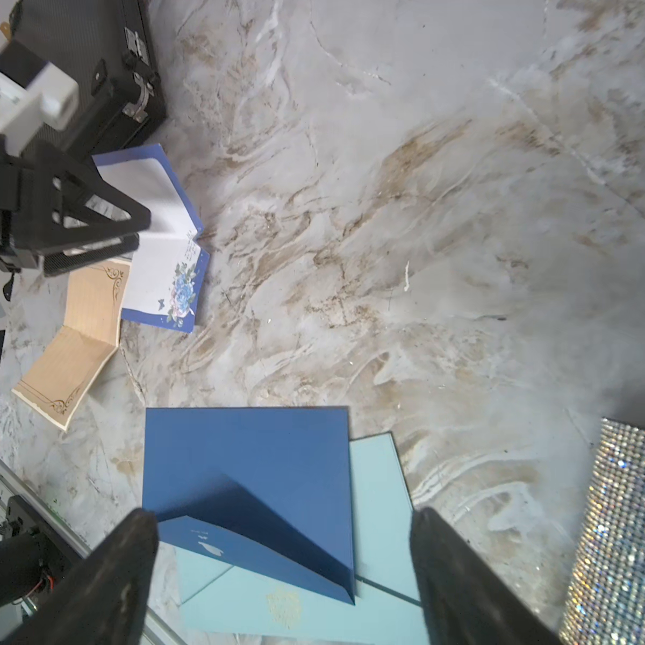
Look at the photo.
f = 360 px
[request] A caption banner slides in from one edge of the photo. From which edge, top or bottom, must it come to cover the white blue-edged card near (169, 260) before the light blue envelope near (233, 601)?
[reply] top
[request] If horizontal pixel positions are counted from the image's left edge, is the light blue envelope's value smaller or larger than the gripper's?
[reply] smaller
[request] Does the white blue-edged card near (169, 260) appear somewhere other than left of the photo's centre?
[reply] no
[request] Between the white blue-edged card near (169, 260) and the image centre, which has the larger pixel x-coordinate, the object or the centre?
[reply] the centre
